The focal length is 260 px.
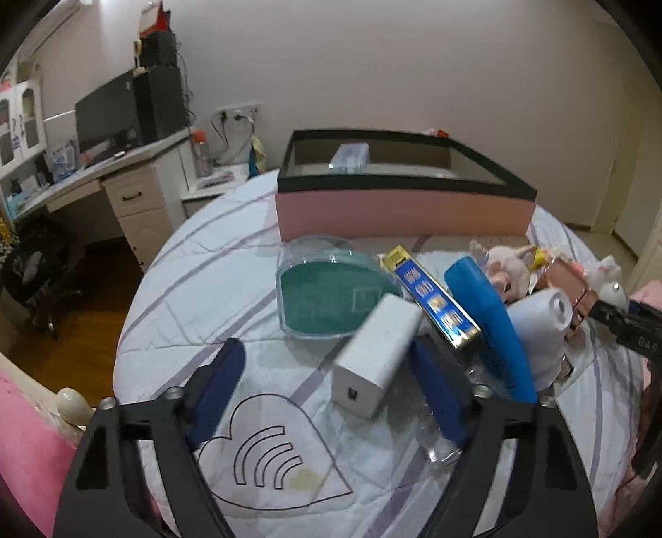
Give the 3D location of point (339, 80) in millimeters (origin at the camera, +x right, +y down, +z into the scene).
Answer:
(73, -961, 1016)

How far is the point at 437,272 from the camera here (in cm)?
18.4

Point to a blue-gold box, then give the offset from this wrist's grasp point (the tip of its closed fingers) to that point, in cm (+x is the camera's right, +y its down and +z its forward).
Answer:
(432, 300), offset (5.5, -2.0, -1.1)

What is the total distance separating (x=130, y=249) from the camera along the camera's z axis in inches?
56.84

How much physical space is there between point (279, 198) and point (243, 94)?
124.0 cm

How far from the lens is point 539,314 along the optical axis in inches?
3.56

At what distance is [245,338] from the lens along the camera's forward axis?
0.459 ft

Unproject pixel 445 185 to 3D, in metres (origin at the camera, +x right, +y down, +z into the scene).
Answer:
(0.104, -0.075, 0.193)

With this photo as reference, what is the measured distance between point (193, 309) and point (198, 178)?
122.5 cm

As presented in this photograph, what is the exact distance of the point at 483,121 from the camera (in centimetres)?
114.2

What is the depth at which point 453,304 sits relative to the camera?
0.113 metres

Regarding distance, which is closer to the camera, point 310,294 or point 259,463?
point 259,463

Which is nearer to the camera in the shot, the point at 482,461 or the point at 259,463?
the point at 482,461

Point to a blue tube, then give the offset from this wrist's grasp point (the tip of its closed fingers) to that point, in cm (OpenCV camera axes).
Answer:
(490,319), offset (7.9, -1.2, -3.0)

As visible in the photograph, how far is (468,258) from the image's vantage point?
0.118 m

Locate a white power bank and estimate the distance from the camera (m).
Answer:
(379, 352), 0.092 m

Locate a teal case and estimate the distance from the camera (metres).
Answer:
(327,300), 0.129 metres

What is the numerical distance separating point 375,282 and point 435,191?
12.5cm

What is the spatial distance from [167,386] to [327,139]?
15.00 inches

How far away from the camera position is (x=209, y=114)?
105.9 centimetres

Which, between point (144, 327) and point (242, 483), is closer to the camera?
point (242, 483)
